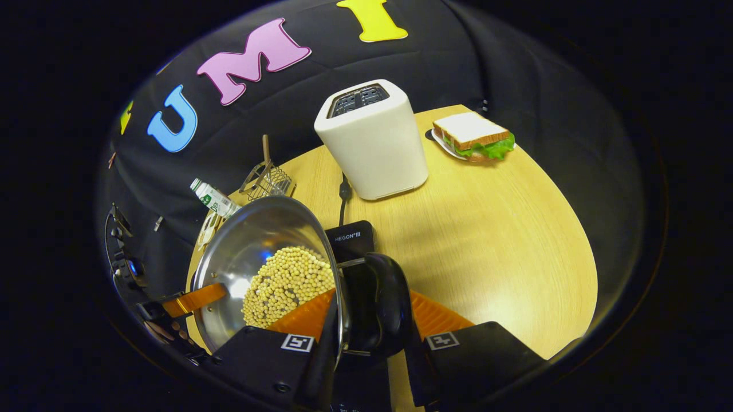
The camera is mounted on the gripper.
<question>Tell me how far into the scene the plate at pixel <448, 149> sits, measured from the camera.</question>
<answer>0.297 m</answer>
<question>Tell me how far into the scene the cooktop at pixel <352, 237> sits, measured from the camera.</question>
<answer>0.228 m</answer>
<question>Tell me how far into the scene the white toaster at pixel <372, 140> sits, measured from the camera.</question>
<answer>0.213 m</answer>
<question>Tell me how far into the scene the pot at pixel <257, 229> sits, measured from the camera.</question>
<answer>0.230 m</answer>
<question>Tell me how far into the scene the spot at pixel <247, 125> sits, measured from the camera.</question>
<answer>0.510 m</answer>
